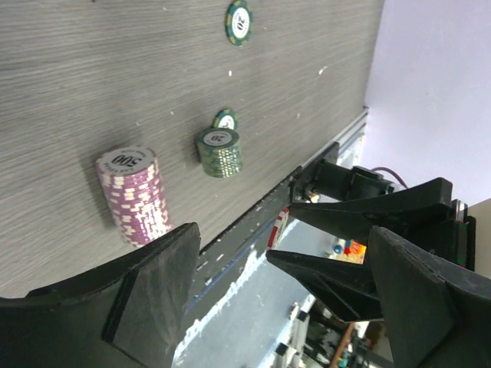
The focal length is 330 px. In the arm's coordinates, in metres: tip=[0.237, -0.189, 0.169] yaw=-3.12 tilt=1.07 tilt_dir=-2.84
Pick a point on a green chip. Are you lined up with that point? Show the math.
Green chip: pixel (235, 34)
Spot straight below the gripper: (71, 143)
Error right in the image ≈ 0.173 m
Error up in the image ≈ 0.036 m
Image right, in the arm's axes = (cos(yaw), sin(yaw)) = (cos(-3.12), sin(-3.12)) = (-1.000, -0.022)
Image up, in the arm's axes = (-sin(yaw), cos(yaw)) = (0.022, -1.000)
Move = error right * image right + error up * image up = 0.173 * (-1.000, -0.022) + 0.036 * (0.022, -1.000) = (-0.172, -0.040) m
New position = tip + move = (0.237, -0.189) + (-0.172, -0.040) = (0.065, -0.229) m
Length of the move = sqrt((-0.172)^2 + (-0.040)^2) = 0.177 m
Lined up (within 0.02 m)? 0.177 >= 0.02, so no
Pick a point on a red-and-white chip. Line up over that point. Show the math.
Red-and-white chip: pixel (282, 218)
Spot straight below the gripper: (71, 143)
Error right in the image ≈ 0.071 m
Error up in the image ≈ -0.068 m
Image right, in the arm's axes = (cos(yaw), sin(yaw)) = (cos(-3.12), sin(-3.12)) = (-1.000, -0.022)
Image up, in the arm's axes = (-sin(yaw), cos(yaw)) = (0.022, -1.000)
Move = error right * image right + error up * image up = 0.071 * (-1.000, -0.022) + (-0.068) * (0.022, -1.000) = (-0.072, 0.066) m
New position = tip + move = (0.237, -0.189) + (-0.072, 0.066) = (0.165, -0.123) m
Length of the move = sqrt((-0.072)^2 + 0.066^2) = 0.098 m
Lined up before moving (within 0.02 m)? 0.098 >= 0.02, so no
